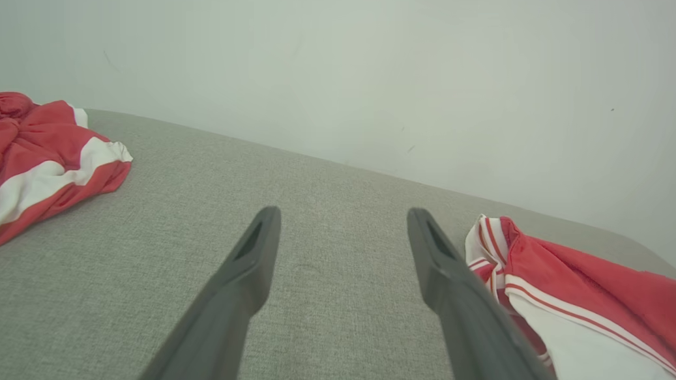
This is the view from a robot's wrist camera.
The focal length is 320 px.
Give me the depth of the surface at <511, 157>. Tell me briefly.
The camera is 706 millimetres from the surface at <511, 157>.
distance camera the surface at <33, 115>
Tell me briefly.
301 millimetres, roughly.
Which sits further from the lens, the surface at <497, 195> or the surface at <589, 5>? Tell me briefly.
The surface at <497, 195> is the more distant one.
